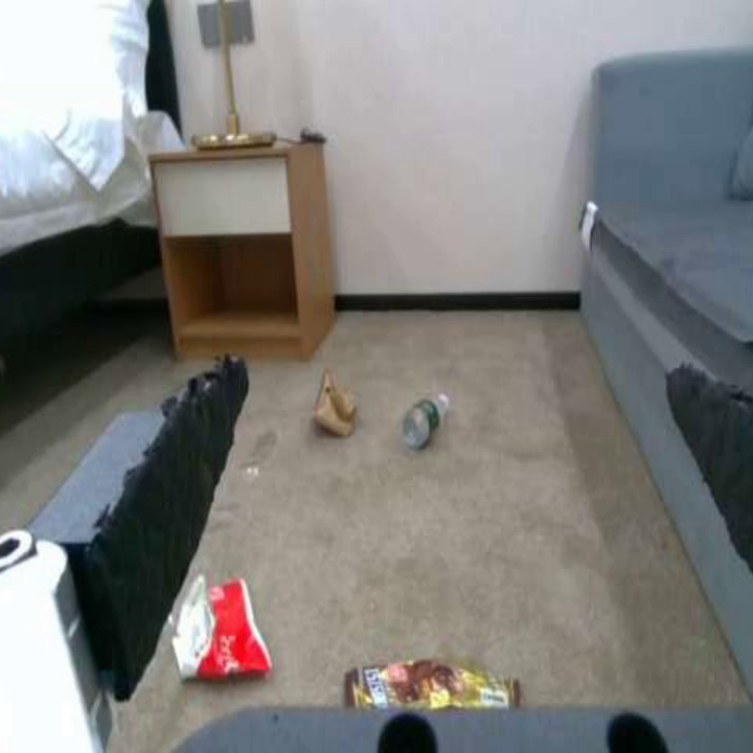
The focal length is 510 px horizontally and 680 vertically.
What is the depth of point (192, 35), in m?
1.649
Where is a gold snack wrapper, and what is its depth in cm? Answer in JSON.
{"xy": [425, 683], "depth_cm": 59.8}
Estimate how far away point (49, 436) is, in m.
1.150
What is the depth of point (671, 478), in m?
0.821
